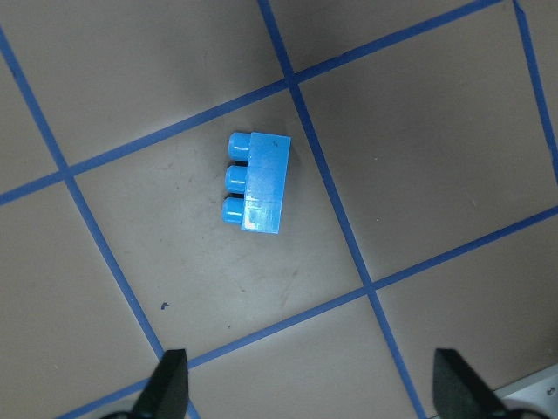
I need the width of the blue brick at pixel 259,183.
approx. 5.9 centimetres
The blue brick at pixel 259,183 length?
approx. 9.7 centimetres
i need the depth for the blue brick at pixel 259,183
approx. 39.8 centimetres
